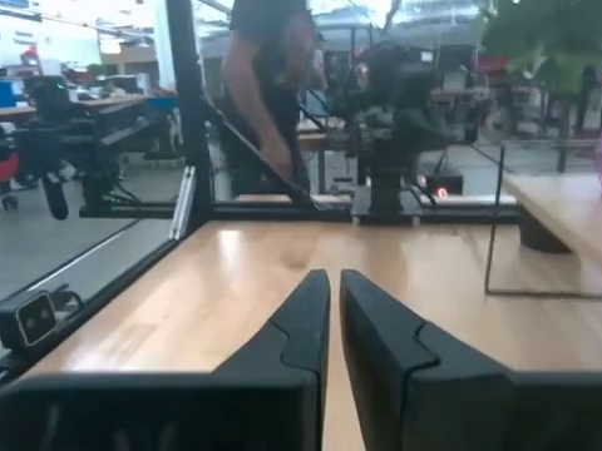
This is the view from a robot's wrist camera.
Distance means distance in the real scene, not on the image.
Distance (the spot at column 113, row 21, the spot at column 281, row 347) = 490.8 cm
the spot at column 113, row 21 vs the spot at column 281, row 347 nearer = The spot at column 281, row 347
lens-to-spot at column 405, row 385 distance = 6.4 cm
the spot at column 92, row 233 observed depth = 293.5 cm
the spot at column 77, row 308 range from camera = 49.1 cm
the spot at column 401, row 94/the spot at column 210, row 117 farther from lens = The spot at column 210, row 117
